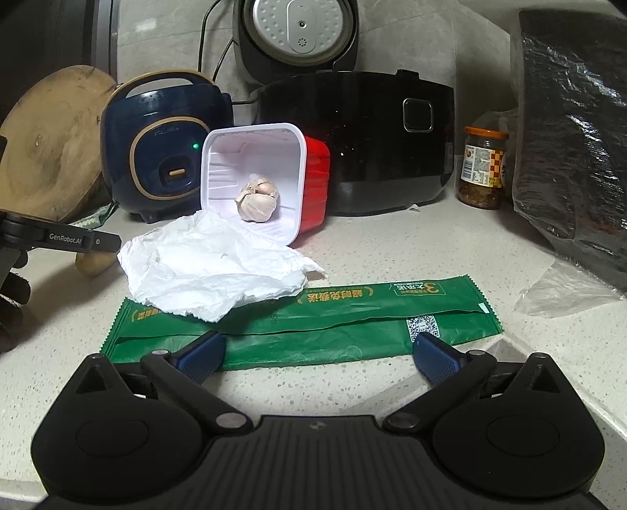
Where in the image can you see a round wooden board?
(51, 148)

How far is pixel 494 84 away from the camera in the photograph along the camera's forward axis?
1.229 feet

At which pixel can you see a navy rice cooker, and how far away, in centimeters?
[161, 165], 31.8 centimeters

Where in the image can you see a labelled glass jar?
(483, 168)

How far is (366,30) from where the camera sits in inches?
20.75

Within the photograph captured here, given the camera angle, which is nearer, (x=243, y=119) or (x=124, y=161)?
(x=124, y=161)

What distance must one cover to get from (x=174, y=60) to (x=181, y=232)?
1.495 feet

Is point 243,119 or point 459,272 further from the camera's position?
point 243,119

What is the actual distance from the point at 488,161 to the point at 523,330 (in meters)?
0.278

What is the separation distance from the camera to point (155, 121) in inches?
11.53

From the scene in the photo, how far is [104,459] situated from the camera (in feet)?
0.111

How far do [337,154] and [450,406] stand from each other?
28.5 cm

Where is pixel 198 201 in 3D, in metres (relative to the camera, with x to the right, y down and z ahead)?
(-0.175, -0.094, 0.394)

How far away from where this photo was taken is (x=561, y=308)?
0.549 feet

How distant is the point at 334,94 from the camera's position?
0.900 feet

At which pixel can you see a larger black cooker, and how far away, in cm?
[372,145], 29.5 cm

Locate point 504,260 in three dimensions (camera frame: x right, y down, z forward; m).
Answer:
(0.181, -0.006, 0.243)

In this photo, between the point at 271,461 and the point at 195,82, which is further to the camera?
the point at 195,82

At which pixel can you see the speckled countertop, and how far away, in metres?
[391,250], 0.268 metres

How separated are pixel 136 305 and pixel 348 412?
162 millimetres

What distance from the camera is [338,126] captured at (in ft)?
0.947

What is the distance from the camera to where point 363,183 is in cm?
31.4
